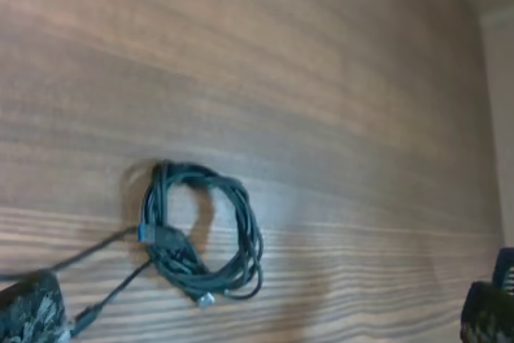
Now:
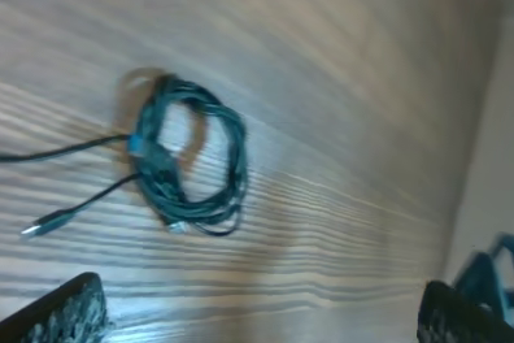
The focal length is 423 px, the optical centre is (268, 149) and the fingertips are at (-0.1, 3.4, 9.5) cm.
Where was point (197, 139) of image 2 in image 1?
[205, 212]
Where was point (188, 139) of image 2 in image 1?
[197, 215]
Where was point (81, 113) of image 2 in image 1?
[91, 217]
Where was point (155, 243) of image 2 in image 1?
[189, 321]
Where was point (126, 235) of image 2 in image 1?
[159, 320]
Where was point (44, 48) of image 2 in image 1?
[48, 170]
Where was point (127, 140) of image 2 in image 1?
[138, 231]
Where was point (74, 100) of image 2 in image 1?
[83, 207]
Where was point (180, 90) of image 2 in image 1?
[176, 173]
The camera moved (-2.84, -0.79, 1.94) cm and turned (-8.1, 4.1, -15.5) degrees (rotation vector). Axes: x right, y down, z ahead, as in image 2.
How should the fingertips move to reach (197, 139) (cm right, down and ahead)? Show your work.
Same point in image 1: (205, 212)
Lens distortion: small
With the camera's turn undone = (205, 212) rotated by (8.1, -4.1, 15.5) degrees = (168, 130)
Disparity in x = 168 - 197 = -29 px
Pixels from centre = 168 - 268 = -100 px
Depth = (focal length * move right - pixels from centre * move ahead) / disparity = (423 * (-2.84) - (-100) * 1.94) / (-29) = (-1201.32 - (-194)) / (-29) = -1007.32 / (-29) = 34.7 cm
Right of the camera = (x - centre x) * depth / focal length = (197 - 268) * 34.7 / 423 = -5.8 cm
Down from the camera = (y - centre y) * depth / focal length = (139 - 149) * 34.7 / 423 = -0.8 cm
From the fingertips = (right, down, depth) - fingertips = (-5.8, -0.8, 34.7) - (-0.1, 3.4, 9.5) = (-5.7, -4.2, 25.2) cm
Between the fingers? no
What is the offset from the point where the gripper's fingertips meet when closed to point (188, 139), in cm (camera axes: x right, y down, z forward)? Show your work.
Same point in image 1: (197, 215)
Lens distortion: small
With the camera's turn undone = (197, 215) rotated by (8.1, -4.1, 15.5) degrees = (159, 130)
Disparity in x = 159 - 188 = -29 px
Pixels from centre = 159 - 268 = -109 px
Depth = (focal length * move right - pixels from centre * move ahead) / disparity = (423 * (-2.84) - (-109) * 1.94) / (-29) = (-1201.32 - (-211.46)) / (-29) = -989.86 / (-29) = 34.1 cm
Right of the camera = (x - centre x) * depth / focal length = (188 - 268) * 34.1 / 423 = -6.4 cm
Down from the camera = (y - centre y) * depth / focal length = (139 - 149) * 34.1 / 423 = -0.8 cm
From the fingertips = (right, down, depth) - fingertips = (-6.4, -0.8, 34.1) - (-0.1, 3.4, 9.5) = (-6.3, -4.2, 24.6) cm
Between the fingers? no
